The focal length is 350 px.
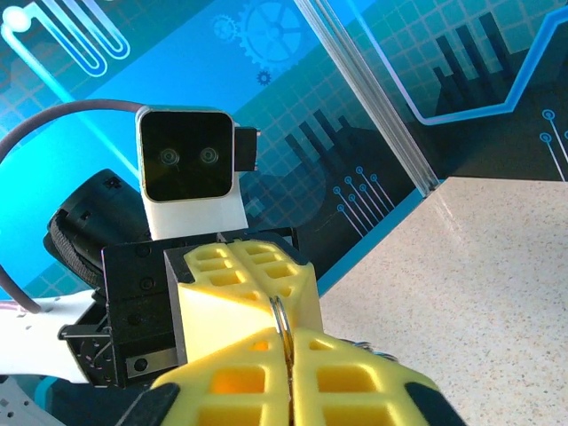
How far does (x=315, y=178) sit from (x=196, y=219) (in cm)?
63.7

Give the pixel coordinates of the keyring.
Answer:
[280, 318]

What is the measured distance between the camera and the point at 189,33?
678 mm

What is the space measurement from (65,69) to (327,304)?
66.6cm

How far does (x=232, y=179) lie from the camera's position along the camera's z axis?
17.2cm

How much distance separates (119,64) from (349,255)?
62.5cm

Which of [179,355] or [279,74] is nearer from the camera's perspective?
[179,355]

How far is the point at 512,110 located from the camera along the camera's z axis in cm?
54.4

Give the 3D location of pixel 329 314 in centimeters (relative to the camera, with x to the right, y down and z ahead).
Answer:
(8.6, 19.1, 67.5)

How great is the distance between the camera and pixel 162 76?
0.676 meters

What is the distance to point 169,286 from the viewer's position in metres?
0.136

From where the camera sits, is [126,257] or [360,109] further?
[360,109]

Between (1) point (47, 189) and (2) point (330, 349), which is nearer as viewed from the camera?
(2) point (330, 349)

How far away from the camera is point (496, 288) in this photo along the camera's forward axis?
0.478 m

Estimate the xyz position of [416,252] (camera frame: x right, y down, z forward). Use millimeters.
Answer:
(247, 68, 652)

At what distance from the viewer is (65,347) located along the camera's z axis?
25.8 cm

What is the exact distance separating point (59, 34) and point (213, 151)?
656mm

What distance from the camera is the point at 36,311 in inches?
11.54
